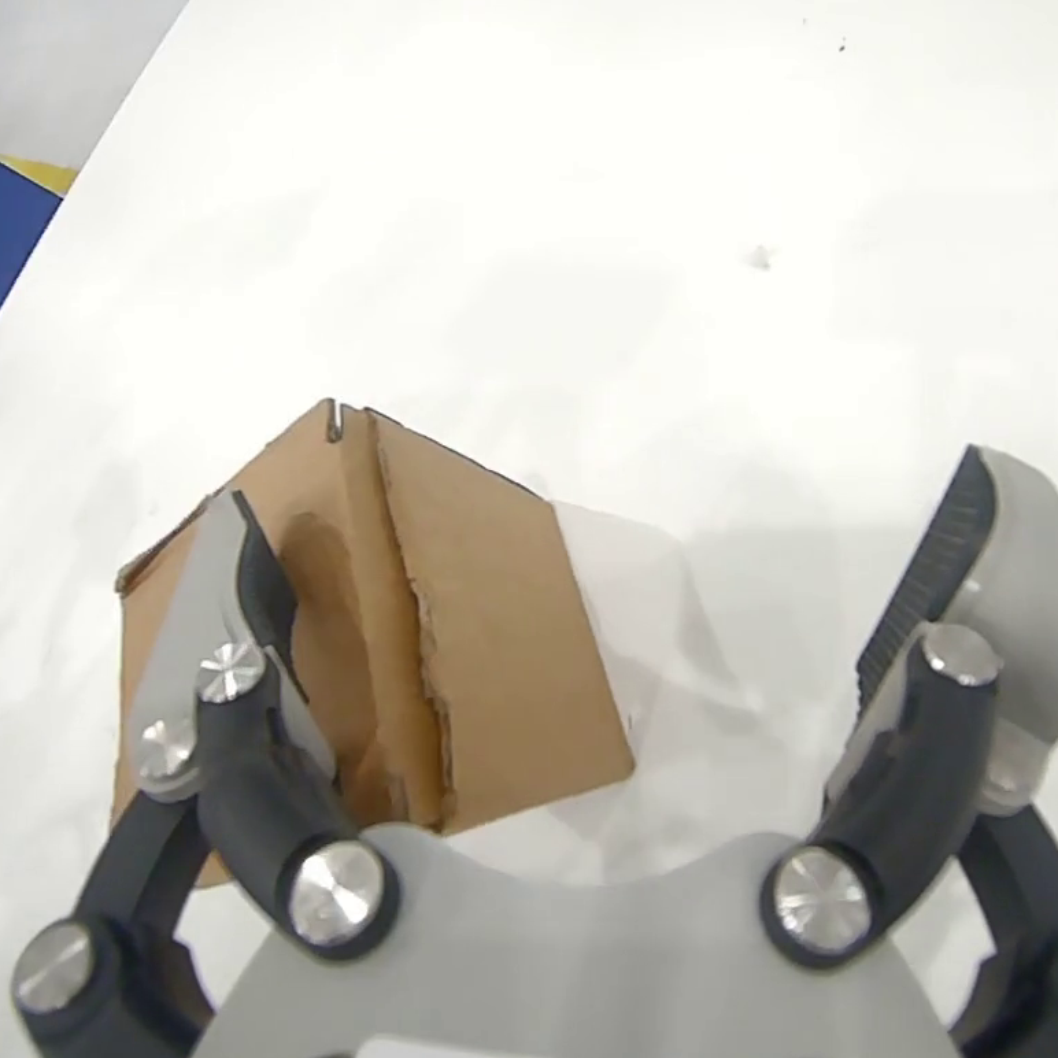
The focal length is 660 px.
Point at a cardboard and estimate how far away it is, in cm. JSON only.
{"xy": [450, 676], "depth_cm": 11.5}
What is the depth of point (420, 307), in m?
0.259
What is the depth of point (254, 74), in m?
0.395
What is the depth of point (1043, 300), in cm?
16.2
